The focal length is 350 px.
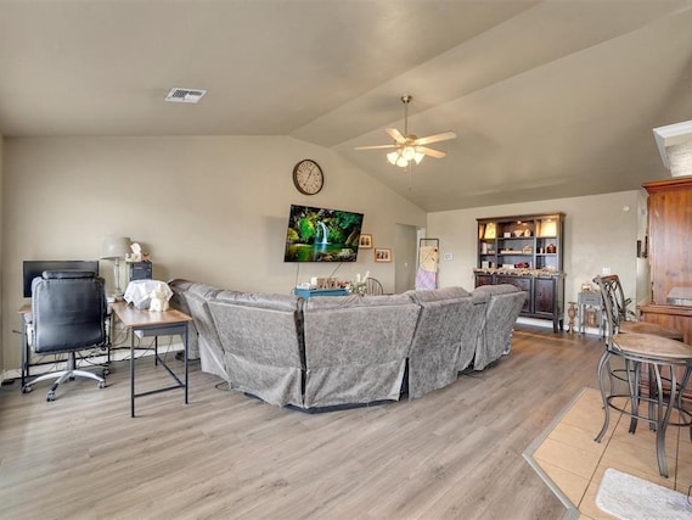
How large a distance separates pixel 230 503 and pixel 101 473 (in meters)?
0.90

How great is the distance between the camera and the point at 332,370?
2.93 m

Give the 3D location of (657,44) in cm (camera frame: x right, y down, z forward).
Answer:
(266, -184, 306)

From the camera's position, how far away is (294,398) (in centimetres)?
293

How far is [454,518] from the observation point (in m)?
1.80

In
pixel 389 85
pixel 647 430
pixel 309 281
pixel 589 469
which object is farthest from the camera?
pixel 309 281

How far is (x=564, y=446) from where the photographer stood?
8.27 ft

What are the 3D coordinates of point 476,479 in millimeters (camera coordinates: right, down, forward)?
(780, 1315, 2122)

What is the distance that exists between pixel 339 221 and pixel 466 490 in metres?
4.99

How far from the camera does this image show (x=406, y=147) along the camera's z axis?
3.98m

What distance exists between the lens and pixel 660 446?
7.35ft

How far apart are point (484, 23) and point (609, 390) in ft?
12.0

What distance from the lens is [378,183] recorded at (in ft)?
24.2

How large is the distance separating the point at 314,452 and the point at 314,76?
3238 millimetres

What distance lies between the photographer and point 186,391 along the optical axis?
308 cm

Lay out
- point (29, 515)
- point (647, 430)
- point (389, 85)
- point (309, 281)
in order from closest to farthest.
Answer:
point (29, 515) → point (647, 430) → point (389, 85) → point (309, 281)

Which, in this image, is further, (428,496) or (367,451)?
(367,451)

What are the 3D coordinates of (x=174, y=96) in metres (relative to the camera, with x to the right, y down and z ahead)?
(-1.64, -1.56, 3.31)

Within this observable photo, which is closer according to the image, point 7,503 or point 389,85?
point 7,503

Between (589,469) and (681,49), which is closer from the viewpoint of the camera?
(589,469)

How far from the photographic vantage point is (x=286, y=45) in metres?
2.70

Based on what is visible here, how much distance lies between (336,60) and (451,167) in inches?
146

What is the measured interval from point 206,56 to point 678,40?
385cm
